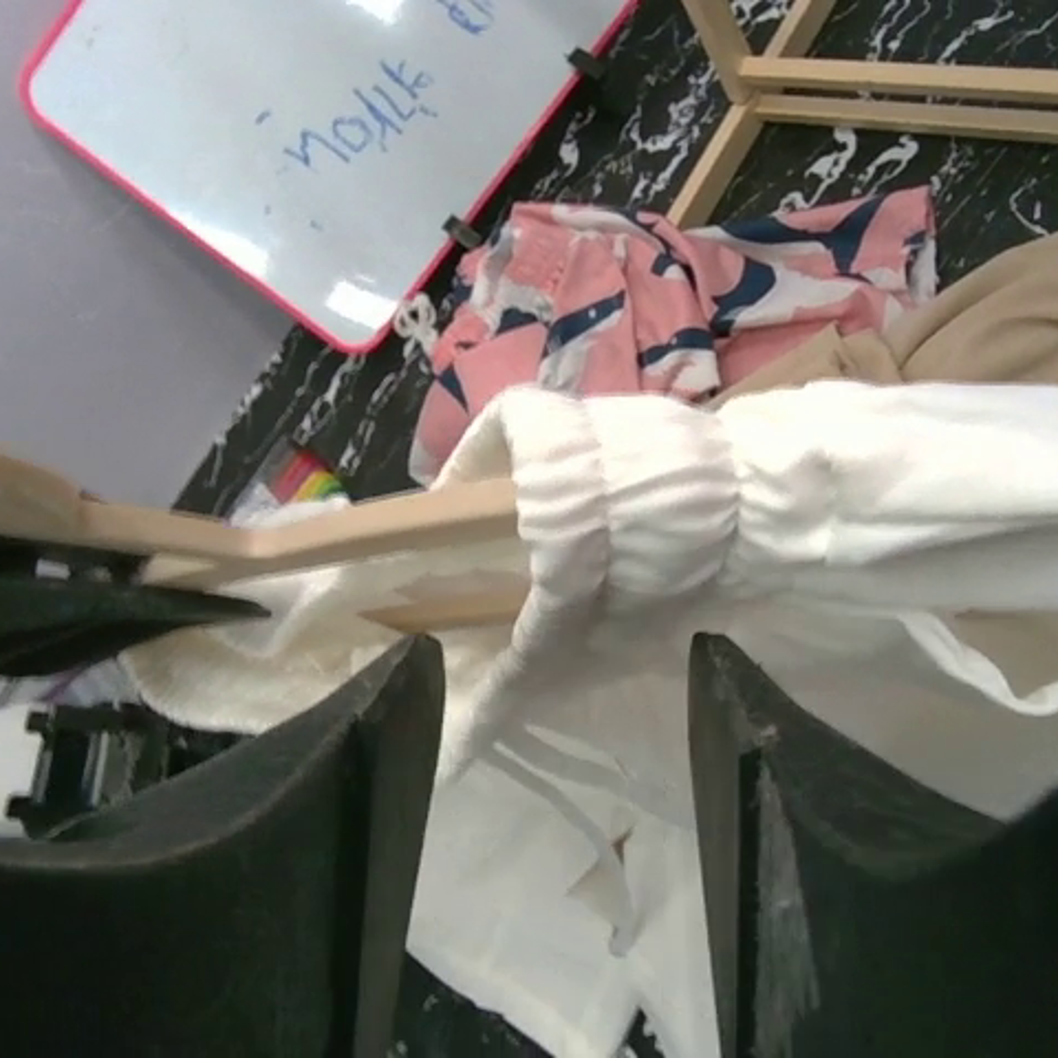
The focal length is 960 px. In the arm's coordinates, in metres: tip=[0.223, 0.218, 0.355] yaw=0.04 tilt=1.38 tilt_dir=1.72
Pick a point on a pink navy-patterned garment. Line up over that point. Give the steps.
Pink navy-patterned garment: pixel (613, 303)
Spot straight below the gripper: (562, 651)
Offset right in the picture ≈ -0.134 m, ignoring height (the point only appears right of the landing spot because of the viewpoint)
Offset up in the picture ≈ 0.330 m
Picture right, in the arm's axes = (cos(yaw), sin(yaw)) = (cos(0.04), sin(0.04)) = (0.999, 0.040)
Picture up, in the arm's axes = (-sin(yaw), cos(yaw)) = (-0.040, 0.999)
Move = offset right × picture right + offset up × picture up = -0.134 × (0.999, 0.040) + 0.330 × (-0.040, 0.999) = (-0.147, 0.324) m
Goal = tip + move = (0.223, 0.218) + (-0.147, 0.324) = (0.076, 0.542) m
Length of the move = √((-0.147)² + 0.324²) = 0.356 m
Already lined up (within 0.02 m)? 0.356 ≥ 0.02, so no
